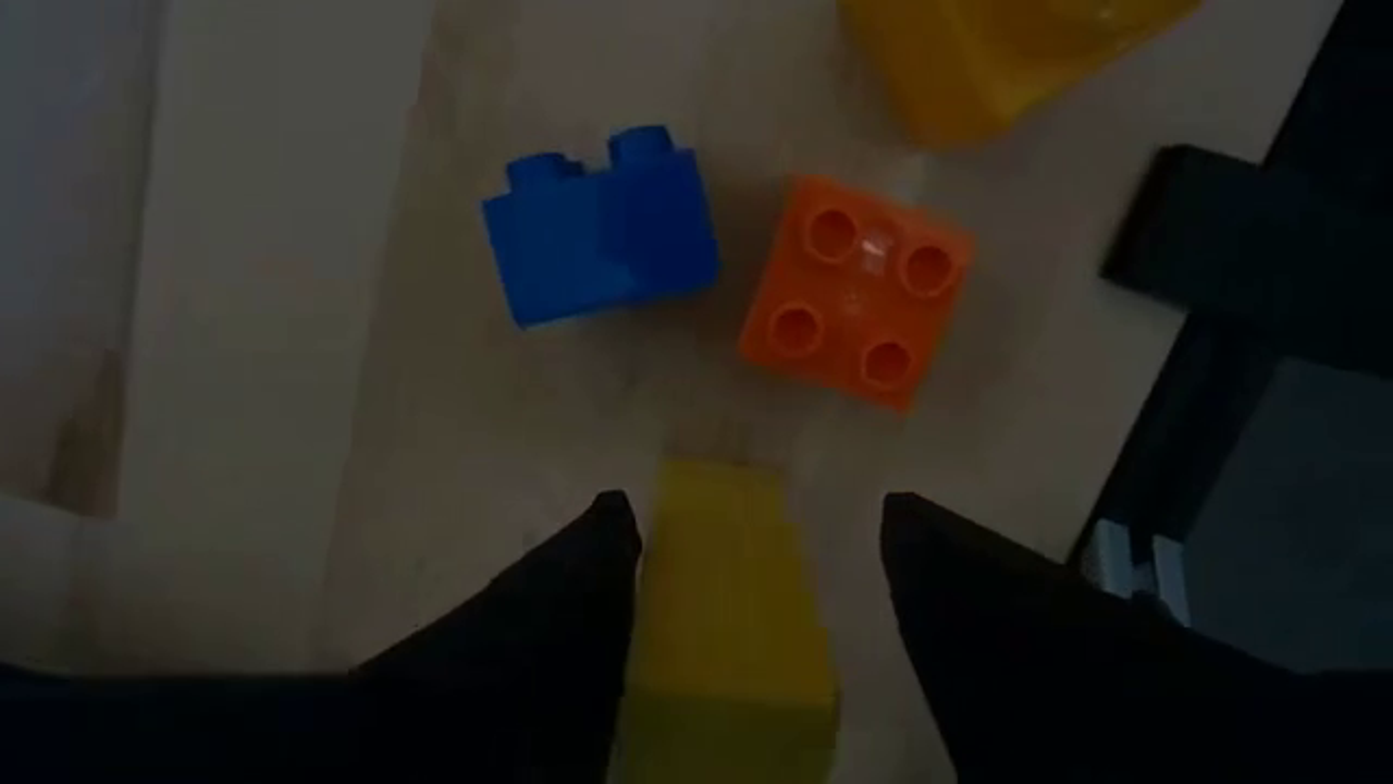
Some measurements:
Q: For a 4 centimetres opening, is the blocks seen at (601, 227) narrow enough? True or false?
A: True.
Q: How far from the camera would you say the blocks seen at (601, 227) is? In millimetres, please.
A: About 99 millimetres.
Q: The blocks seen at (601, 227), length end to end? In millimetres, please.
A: About 31 millimetres.
